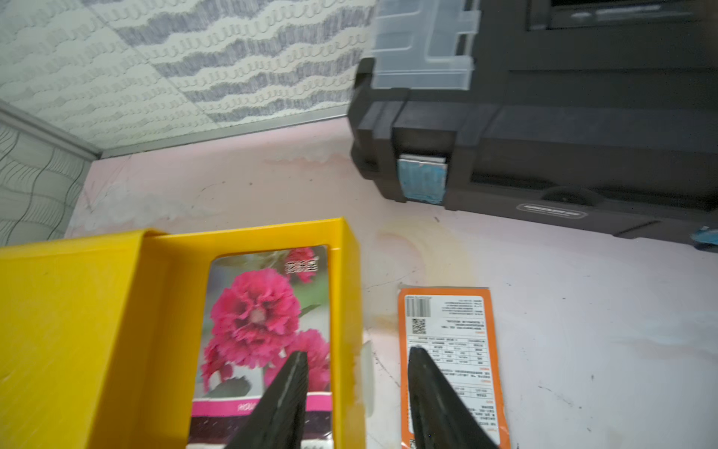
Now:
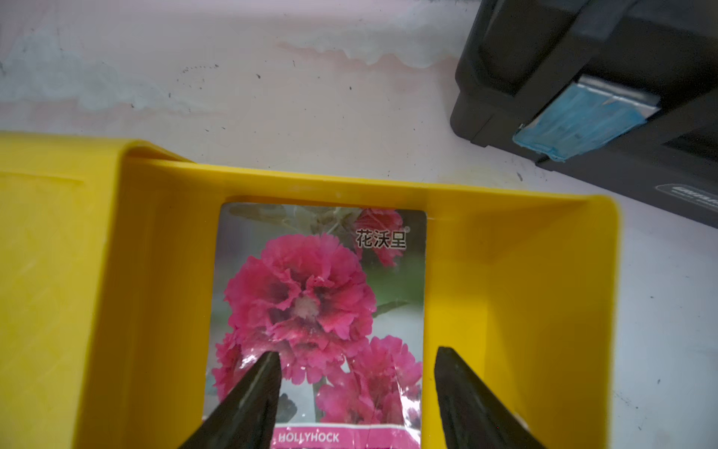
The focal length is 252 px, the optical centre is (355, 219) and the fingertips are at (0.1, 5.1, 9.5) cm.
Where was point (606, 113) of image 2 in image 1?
[425, 171]
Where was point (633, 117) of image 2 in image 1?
[439, 170]
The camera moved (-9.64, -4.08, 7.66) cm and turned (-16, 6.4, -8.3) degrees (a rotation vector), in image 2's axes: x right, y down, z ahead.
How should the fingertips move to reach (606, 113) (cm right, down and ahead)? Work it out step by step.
Same point in image 1: (425, 171)
Lens distortion: small
Without the rotation = (425, 171) rotated by (16, -6.4, 8.3) degrees = (412, 104)
Disparity in x = 412 - 606 = -194 px
Pixels from centre = 412 - 355 = 57 px
Depth = (focal length * move right - pixels from centre * move ahead) / disparity = (252 * (-9.64) - 57 * 7.66) / (-194) = (-2429.28 - 436.62) / (-194) = -2865.9 / (-194) = 14.8 cm
Right of the camera ~ 14.8 cm
Down from the camera ~ -5.8 cm
Offset = (right, down, depth) - fingertips = (14.8, -5.8, 14.8) - (0.1, 5.1, 9.5) = (14.7, -10.9, 5.3) cm
Between the fingers? no
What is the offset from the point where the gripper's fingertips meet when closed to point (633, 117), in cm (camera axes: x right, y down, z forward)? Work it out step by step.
Same point in image 1: (439, 170)
Lens distortion: small
Without the rotation = (439, 170) rotated by (16, -6.4, 8.3) degrees = (427, 106)
Disparity in x = 427 - 633 = -206 px
Pixels from centre = 427 - 355 = 72 px
Depth = (focal length * move right - pixels from centre * move ahead) / disparity = (252 * (-9.64) - 72 * 7.66) / (-206) = (-2429.28 - 551.52) / (-206) = -2980.8 / (-206) = 14.5 cm
Right of the camera ~ 16.1 cm
Down from the camera ~ -5.5 cm
Offset = (right, down, depth) - fingertips = (16.1, -5.5, 14.5) - (0.1, 5.1, 9.5) = (16.0, -10.6, 5.0) cm
Between the fingers? no
